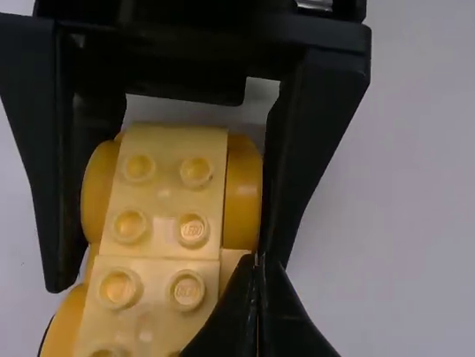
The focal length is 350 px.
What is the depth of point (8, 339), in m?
0.118
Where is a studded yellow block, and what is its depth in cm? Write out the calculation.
Pixel: (165, 205)
Endpoints: (112, 188), (223, 195)
Apparent size = √((223 − 112)² + (195 − 188)²) = 111 px
Real size ≈ 3.1 cm
Distance from the camera = focal length × real size ÷ apparent size = 350 × 3.1 ÷ 111 = 9.8 cm
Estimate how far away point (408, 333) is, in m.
0.123
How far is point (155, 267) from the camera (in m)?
0.088
